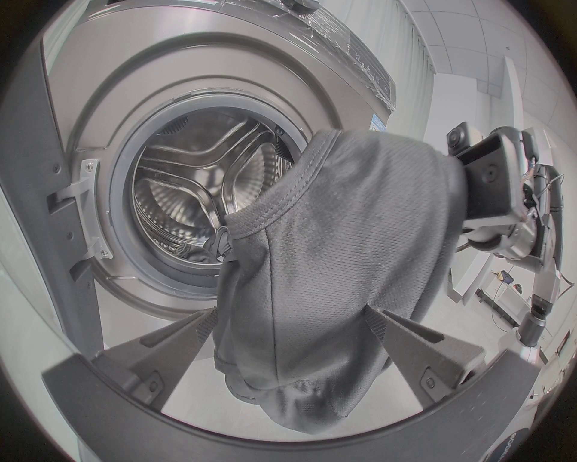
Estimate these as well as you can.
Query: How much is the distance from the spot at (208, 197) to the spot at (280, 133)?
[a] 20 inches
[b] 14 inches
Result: b
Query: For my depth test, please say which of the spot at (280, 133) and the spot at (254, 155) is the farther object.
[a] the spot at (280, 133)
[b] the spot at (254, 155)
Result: b
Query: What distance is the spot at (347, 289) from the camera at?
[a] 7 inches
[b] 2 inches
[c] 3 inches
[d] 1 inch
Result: c
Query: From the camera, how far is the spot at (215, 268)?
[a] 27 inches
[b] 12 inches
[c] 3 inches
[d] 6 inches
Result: b
